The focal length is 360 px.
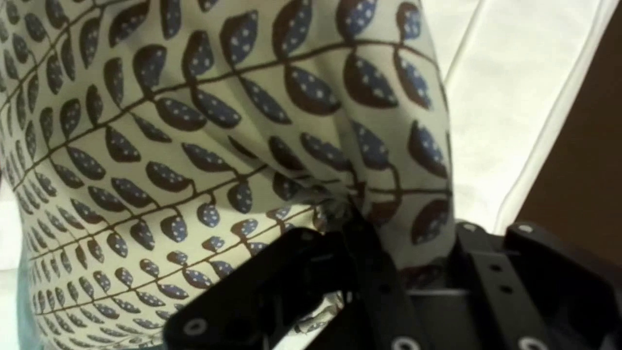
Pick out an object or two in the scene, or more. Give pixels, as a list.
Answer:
- pillow [170,155]

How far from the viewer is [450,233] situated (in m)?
0.120

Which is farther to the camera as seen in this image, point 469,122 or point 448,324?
point 469,122

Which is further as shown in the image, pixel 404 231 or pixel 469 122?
pixel 469 122

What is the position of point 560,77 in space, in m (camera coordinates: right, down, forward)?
(0.210, -0.084, 0.304)

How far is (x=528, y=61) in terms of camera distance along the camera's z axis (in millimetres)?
296

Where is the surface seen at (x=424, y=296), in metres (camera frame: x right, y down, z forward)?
(0.030, 0.032, 0.095)

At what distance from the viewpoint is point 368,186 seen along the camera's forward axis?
4.81 inches

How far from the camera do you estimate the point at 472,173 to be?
12.99 inches

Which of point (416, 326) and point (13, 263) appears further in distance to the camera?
point (13, 263)

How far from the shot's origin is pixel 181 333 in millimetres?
79

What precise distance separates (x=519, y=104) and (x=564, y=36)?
60mm

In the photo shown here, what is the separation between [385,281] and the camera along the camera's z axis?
92 millimetres

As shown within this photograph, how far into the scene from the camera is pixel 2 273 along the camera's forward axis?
1.692ft

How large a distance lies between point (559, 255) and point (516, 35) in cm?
24.2

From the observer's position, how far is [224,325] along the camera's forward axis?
0.083 meters

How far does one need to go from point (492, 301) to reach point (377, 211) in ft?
0.155

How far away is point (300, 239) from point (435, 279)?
4.4cm
